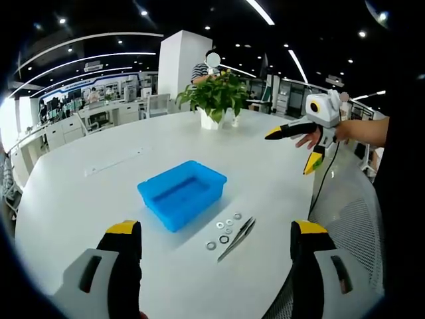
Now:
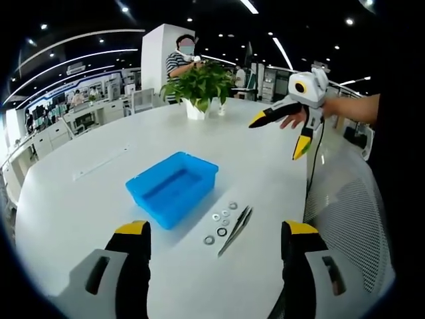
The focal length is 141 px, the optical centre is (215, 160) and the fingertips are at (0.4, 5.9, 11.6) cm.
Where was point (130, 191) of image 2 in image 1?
[141, 193]
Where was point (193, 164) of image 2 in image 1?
[203, 173]
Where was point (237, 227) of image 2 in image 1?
[239, 236]
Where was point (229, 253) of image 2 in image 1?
[229, 259]
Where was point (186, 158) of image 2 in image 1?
[197, 167]
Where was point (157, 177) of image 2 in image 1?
[168, 182]
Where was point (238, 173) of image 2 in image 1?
[245, 185]
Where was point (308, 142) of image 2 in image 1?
[319, 158]
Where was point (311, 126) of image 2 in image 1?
[324, 144]
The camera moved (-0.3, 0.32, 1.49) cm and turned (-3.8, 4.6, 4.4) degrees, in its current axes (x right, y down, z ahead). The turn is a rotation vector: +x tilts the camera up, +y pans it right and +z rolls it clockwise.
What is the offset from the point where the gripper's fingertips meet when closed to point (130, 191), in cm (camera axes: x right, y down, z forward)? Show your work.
Same point in image 1: (141, 193)
Lens distortion: too large to triangulate
Depth by eye ~ 22.3 cm
Right of the camera ~ -15.8 cm
Down from the camera ~ 5.9 cm
From the fingertips = (right, down, depth) - fingertips = (-15.8, 5.9, 22.3) - (0.4, 5.9, 11.6) = (-16.2, 0.0, 10.7) cm
Between the fingers? no
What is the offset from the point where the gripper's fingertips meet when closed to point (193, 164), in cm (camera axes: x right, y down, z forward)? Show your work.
Same point in image 1: (203, 173)
Lens distortion: small
With the camera's turn undone = (203, 173) rotated by (3.8, -4.6, -4.4) degrees = (192, 165)
Parallax in x = 192 - 193 = -1 px, too small to triangulate
Depth by eye ~ 34.1 cm
Right of the camera = (x - centre x) * depth / focal length = (193 - 215) * 34.1 / 141 = -5.3 cm
Down from the camera = (y - centre y) * depth / focal length = (164 - 160) * 34.1 / 141 = 1.0 cm
From the fingertips = (right, down, depth) - fingertips = (-5.3, 1.0, 34.1) - (0.4, 5.9, 11.6) = (-5.7, -4.9, 22.5) cm
Between the fingers? no
